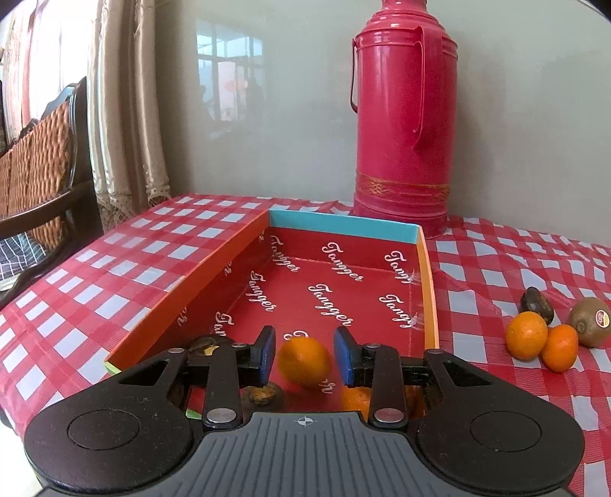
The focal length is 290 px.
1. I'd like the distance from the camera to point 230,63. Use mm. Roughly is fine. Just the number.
466
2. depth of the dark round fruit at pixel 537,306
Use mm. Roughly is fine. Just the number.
199
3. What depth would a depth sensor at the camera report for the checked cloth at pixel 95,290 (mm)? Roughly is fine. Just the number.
270
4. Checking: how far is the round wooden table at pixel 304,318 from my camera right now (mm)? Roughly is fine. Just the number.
round wooden table not visible
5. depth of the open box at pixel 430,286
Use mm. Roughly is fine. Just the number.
176
